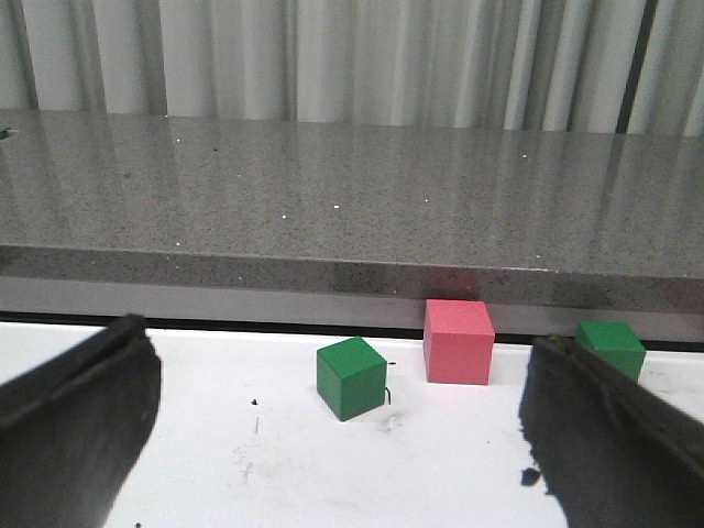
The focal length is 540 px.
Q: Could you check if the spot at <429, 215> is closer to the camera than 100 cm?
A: Yes.
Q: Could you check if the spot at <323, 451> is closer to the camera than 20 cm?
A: No.
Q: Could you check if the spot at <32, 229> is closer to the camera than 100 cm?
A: Yes.
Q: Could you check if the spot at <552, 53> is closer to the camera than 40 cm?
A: No.
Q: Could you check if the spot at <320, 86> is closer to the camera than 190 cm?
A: Yes.
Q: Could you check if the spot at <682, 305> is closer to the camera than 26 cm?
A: No.
